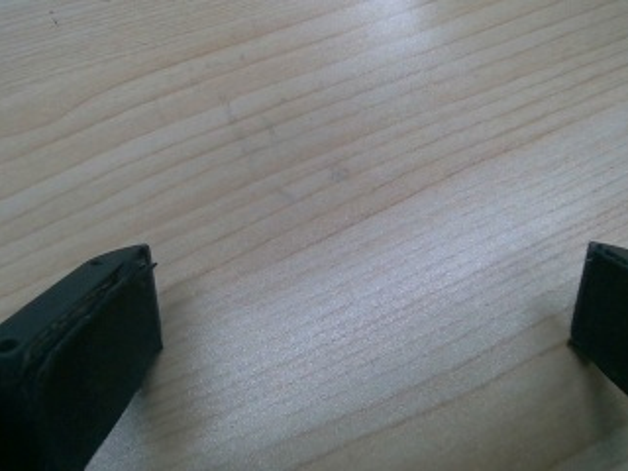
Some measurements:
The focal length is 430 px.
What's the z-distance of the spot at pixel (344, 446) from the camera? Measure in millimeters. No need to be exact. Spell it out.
Eighty-seven millimetres.

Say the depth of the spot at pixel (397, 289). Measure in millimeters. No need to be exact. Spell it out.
One hundred two millimetres.

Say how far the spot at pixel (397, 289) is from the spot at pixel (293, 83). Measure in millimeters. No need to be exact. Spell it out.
Seventy-two millimetres.

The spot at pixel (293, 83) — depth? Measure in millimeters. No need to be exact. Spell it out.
One hundred thirty-two millimetres.

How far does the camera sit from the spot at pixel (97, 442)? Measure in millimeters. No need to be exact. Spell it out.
Sixty-eight millimetres.

